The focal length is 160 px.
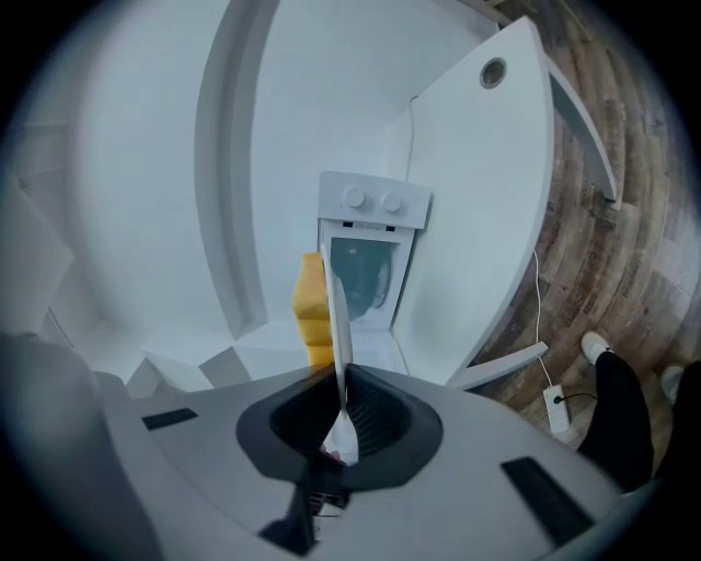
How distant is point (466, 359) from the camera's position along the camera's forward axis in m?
0.24

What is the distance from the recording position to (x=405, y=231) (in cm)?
38.9

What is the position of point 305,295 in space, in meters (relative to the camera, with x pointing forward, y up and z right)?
(0.100, -0.009, -0.028)

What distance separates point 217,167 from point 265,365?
98.2 cm

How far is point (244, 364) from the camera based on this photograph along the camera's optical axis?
2.576 ft

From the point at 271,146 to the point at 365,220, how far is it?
0.54 meters

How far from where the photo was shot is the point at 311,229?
676 millimetres

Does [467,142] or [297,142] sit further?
[297,142]

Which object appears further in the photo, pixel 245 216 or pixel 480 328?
pixel 245 216

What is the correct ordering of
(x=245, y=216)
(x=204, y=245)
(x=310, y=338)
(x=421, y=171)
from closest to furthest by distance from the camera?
(x=310, y=338) → (x=421, y=171) → (x=204, y=245) → (x=245, y=216)

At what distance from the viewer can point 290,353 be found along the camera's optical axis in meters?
0.75

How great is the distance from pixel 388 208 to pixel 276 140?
0.55 metres

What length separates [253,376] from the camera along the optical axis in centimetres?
84.7

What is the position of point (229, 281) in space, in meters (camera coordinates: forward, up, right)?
(0.706, -0.004, -0.594)

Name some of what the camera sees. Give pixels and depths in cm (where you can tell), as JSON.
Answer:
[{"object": "microwave", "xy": [370, 263]}, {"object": "food", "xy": [311, 302], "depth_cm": 9.8}, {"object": "plate", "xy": [337, 307]}]

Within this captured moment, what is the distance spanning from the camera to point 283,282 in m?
0.78

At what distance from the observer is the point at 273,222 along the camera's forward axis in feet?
2.11

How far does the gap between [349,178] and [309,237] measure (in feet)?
1.42
